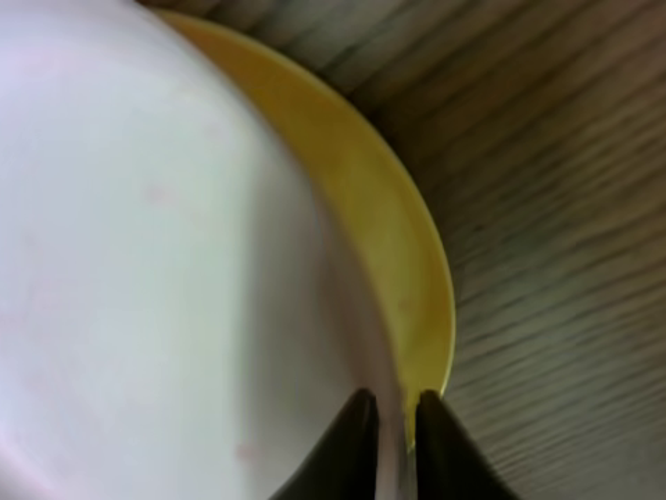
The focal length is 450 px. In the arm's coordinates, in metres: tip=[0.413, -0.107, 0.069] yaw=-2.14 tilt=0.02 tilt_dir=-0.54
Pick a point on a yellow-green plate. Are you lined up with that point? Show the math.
Yellow-green plate: pixel (387, 236)
Where the gripper would land: (395, 282)
Error right in the picture ≈ -0.003 m
Error up in the picture ≈ 0.016 m
Picture right, in the arm's axes = (cos(yaw), sin(yaw)) = (cos(-2.14), sin(-2.14)) = (-0.539, -0.842)
Picture up, in the arm's axes = (-sin(yaw), cos(yaw)) = (0.842, -0.539)
Move = error right · picture right + error up · picture up = -0.003 · (-0.539, -0.842) + 0.016 · (0.842, -0.539) = (0.015, -0.006) m
Target = tip + move = (0.413, -0.107) + (0.015, -0.006) = (0.428, -0.113) m
Distance to move = √(0.015² + (-0.006)²) = 0.016 m
Lined up (within 0.02 m)? 0.016 < 0.02, so yes
